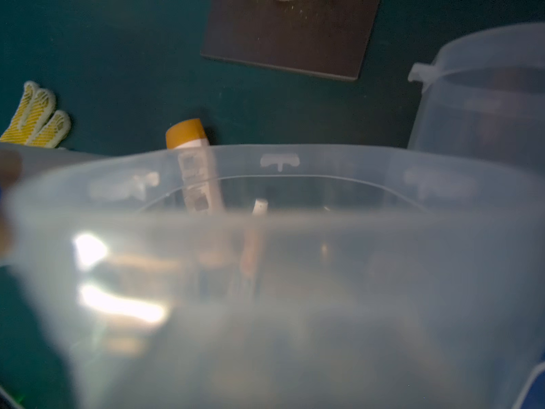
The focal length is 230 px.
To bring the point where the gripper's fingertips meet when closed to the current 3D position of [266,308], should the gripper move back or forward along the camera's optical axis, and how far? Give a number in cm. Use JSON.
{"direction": "forward", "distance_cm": 4.0}

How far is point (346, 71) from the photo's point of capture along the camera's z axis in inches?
6.42

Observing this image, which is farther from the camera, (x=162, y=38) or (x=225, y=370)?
(x=162, y=38)

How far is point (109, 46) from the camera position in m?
0.26

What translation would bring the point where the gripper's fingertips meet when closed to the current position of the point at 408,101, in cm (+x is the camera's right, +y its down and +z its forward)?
(9.1, -11.1, 5.4)

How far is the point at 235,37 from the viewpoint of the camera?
19.4cm

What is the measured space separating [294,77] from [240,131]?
2.40 inches

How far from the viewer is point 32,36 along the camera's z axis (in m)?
0.31

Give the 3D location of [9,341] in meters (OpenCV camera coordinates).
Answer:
(-0.396, 0.191, 0.365)

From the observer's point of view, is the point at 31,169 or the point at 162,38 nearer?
the point at 31,169

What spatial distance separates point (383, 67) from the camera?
0.16 metres

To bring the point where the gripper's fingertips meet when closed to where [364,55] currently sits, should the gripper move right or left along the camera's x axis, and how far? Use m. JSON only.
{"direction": "right", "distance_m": 0.064}

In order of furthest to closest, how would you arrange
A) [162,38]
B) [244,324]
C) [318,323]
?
[162,38] > [244,324] > [318,323]

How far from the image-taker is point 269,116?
18.9 centimetres

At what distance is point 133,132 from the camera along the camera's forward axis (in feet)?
0.81

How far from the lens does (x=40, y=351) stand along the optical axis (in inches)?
13.21

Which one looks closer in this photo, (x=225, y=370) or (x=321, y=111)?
(x=225, y=370)

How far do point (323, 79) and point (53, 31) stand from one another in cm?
36.6

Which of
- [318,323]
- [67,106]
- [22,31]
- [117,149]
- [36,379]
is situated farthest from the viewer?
[36,379]

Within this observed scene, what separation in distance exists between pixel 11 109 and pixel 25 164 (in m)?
0.32

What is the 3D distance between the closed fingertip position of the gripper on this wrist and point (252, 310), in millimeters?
51

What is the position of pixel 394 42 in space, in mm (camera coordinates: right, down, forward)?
(85, -105, 152)

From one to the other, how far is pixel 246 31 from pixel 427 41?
0.14 m

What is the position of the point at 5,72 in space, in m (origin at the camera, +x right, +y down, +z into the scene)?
(-0.398, -0.184, 0.339)

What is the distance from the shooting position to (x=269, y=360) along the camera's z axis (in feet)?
0.36

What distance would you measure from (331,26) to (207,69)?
0.373 ft

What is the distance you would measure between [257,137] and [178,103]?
0.09m
